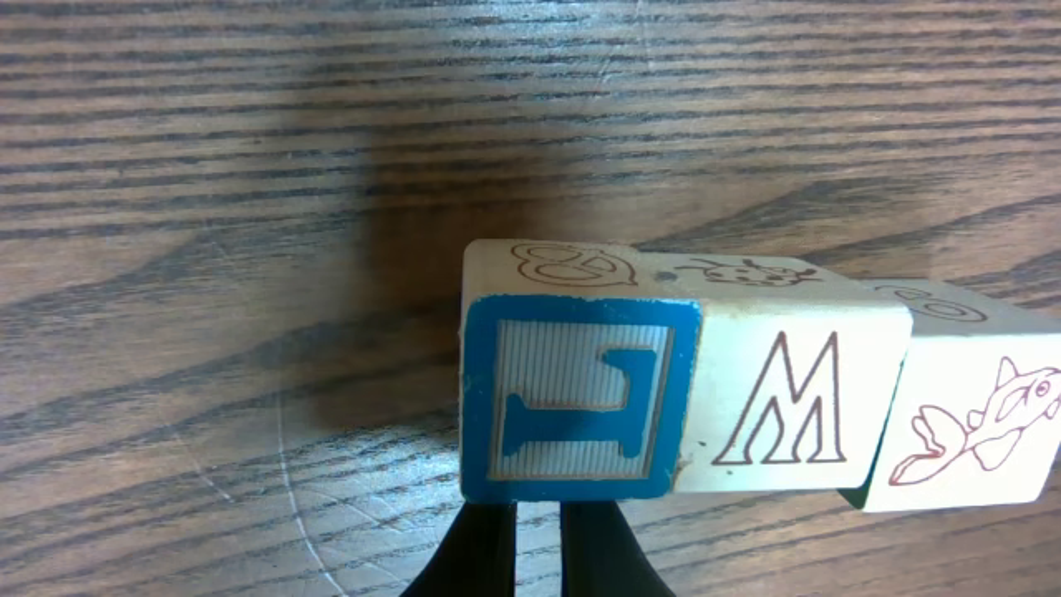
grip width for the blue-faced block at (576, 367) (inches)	1
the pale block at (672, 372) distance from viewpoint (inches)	3
